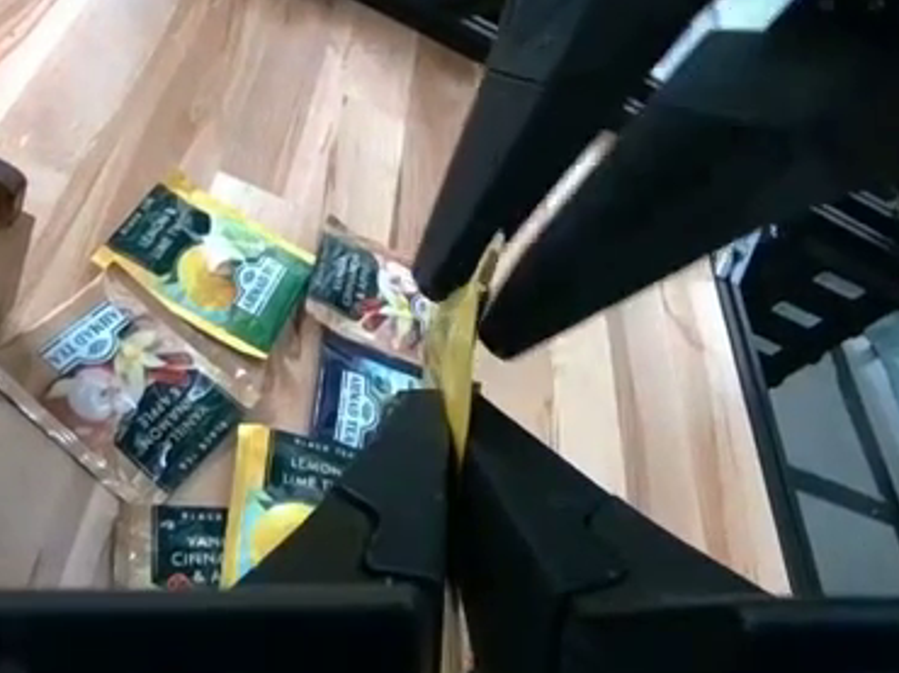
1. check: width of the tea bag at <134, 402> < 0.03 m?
No.
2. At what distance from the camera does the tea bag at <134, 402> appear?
I'd say 270 mm.
